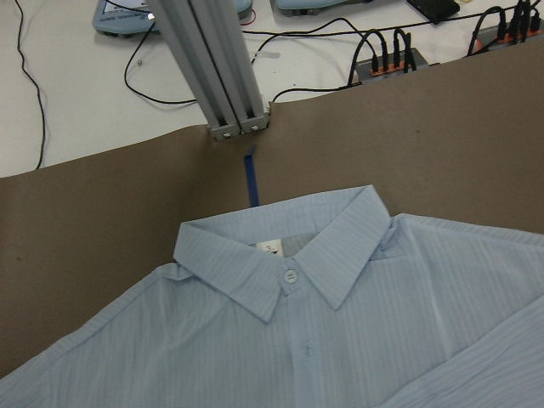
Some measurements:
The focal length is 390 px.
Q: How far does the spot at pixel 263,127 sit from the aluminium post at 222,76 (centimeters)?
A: 9.0cm.
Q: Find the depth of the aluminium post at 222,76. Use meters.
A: 0.372m.
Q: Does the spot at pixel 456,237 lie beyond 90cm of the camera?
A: No.
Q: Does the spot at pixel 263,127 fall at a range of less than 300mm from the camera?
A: No.
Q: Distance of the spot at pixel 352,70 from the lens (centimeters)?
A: 56.3cm.
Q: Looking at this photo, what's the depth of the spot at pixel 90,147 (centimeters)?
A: 63.0cm.
